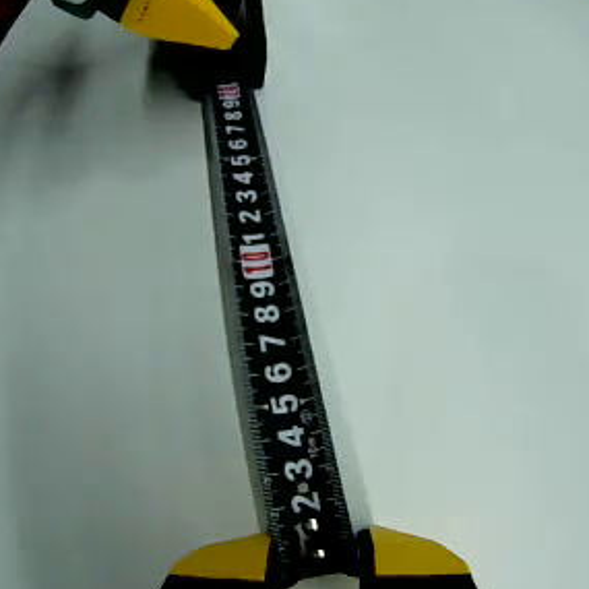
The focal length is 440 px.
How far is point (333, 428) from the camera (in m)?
0.135
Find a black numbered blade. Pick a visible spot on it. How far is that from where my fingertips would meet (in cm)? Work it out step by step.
Where the fingertips would meet: pixel (332, 514), depth ~ 12.5 cm
Black numbered blade: pixel (284, 418), depth ~ 11.8 cm
Forward = object depth - fingertip depth = 11.8 - 12.5 = -0.7 cm
Right of the fingertips ~ -1.4 cm
Down from the fingertips ~ -3.3 cm
Distance = sqrt(forward**2 + right**2 + down**2) = sqrt((-0.7)**2 + (-1.4)**2 + (-3.3)**2) = 3.7 cm
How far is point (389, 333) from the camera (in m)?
0.146
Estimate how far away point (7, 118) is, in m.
0.198
